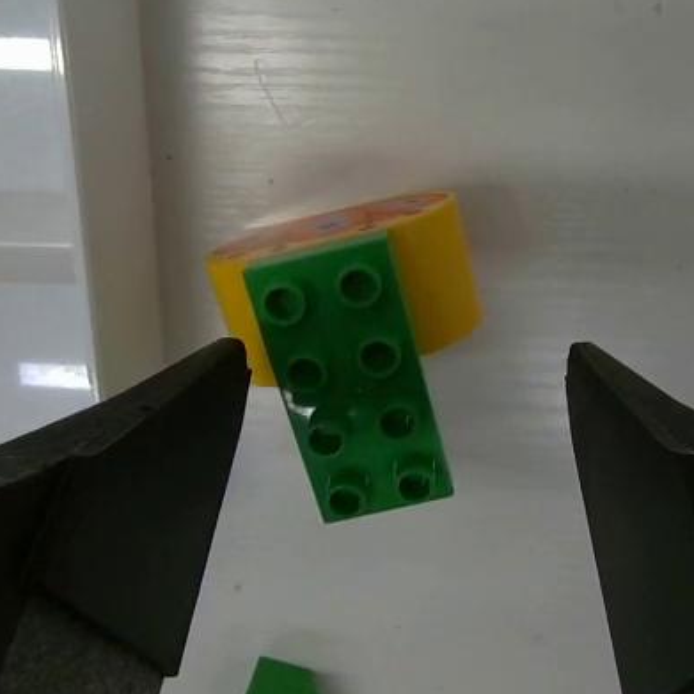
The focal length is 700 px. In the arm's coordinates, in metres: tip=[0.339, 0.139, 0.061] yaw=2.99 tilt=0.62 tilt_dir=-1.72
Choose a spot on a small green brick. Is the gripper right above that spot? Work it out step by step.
Small green brick: pixel (331, 313)
Going straight down, the gripper lands at: (403, 357)
Gap right in the image ≈ -0.013 m
Gap up in the image ≈ 0.013 m
Image right, in the arm's axes = (cos(yaw), sin(yaw)) = (cos(2.99), sin(2.99)) = (-0.989, 0.151)
Image up, in the arm's axes = (-sin(yaw), cos(yaw)) = (-0.151, -0.989)
Move = gap right × image right + gap up × image up = -0.013 × (-0.989, 0.151) + 0.013 × (-0.151, -0.989) = (0.011, -0.015) m
Goal = tip + move = (0.339, 0.139) + (0.011, -0.015) = (0.350, 0.124) m
Distance to move = √(0.011² + (-0.015)²) = 0.019 m
Lined up (within 0.02 m)? 0.019 < 0.02, so yes
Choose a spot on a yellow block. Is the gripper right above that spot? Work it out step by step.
Yellow block: pixel (421, 220)
Going straight down, the gripper lands at: (403, 357)
Gap right in the image ≈ 0.004 m
Gap up in the image ≈ 0.030 m
Image right, in the arm's axes = (cos(yaw), sin(yaw)) = (cos(2.99), sin(2.99)) = (-0.989, 0.151)
Image up, in the arm's axes = (-sin(yaw), cos(yaw)) = (-0.151, -0.989)
Move = gap right × image right + gap up × image up = 0.004 × (-0.989, 0.151) + 0.030 × (-0.151, -0.989) = (-0.008, -0.029) m
Goal = tip + move = (0.339, 0.139) + (-0.008, -0.029) = (0.331, 0.110) m
Distance to move = √((-0.008)² + (-0.029)²) = 0.030 m
Lined up (within 0.02 m)? 0.030 ≥ 0.02, so no
